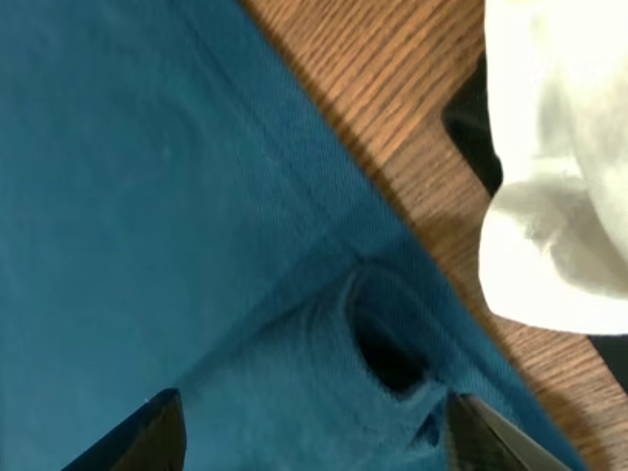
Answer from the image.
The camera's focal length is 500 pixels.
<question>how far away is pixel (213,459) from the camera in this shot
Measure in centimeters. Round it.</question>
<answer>22 cm.</answer>
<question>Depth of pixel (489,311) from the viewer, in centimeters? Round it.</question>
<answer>Close to 15 cm.</answer>
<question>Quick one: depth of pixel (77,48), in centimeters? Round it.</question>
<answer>Looks like 19 cm.</answer>
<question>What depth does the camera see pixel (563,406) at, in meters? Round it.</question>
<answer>Approximately 0.15 m.</answer>
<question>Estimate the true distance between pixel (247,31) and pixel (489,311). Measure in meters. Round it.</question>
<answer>My estimate is 0.11 m.</answer>
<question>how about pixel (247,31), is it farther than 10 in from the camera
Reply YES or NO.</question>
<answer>NO</answer>
